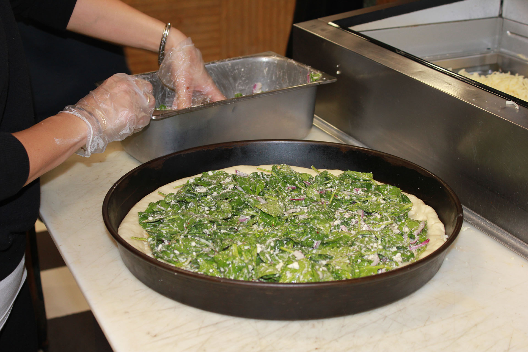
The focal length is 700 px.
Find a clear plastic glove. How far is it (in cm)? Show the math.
Location: (114, 111)
Opposite edges: (76, 152), (149, 83)
Apparent span = √((149 - 76)² + (152 - 83)²) = 100 px
Actual span ≈ 12.6 cm
Distance from the camera = focal length × actual span / apparent span = 700 × 12.6 / 100 = 88.2 cm
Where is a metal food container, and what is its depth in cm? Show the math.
Location: (234, 112)
Opposite edges: (121, 142), (335, 78)
Apparent span = √((335 - 121)² + (142 - 78)²) = 223 px
Actual span ≈ 31.4 cm
Distance from the camera = focal length × actual span / apparent span = 700 × 31.4 / 223 = 98.6 cm
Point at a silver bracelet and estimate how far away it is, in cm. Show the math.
Location: (162, 44)
Opposite edges: (158, 64), (168, 23)
Apparent span = √((168 - 158)² + (64 - 23)²) = 42 px
Actual span ≈ 6.3 cm
Distance from the camera = focal length × actual span / apparent span = 700 × 6.3 / 42 = 105.0 cm
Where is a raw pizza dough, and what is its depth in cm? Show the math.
Location: (154, 197)
Opposite edges: (131, 210), (437, 215)
Apparent span = √((437 - 131)² + (215 - 210)²) = 306 px
Actual span ≈ 36.5 cm
Distance from the camera = focal length × actual span / apparent span = 700 × 36.5 / 306 = 83.5 cm
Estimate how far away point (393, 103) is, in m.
0.970
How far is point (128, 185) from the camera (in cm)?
86.6
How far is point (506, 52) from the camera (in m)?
1.177
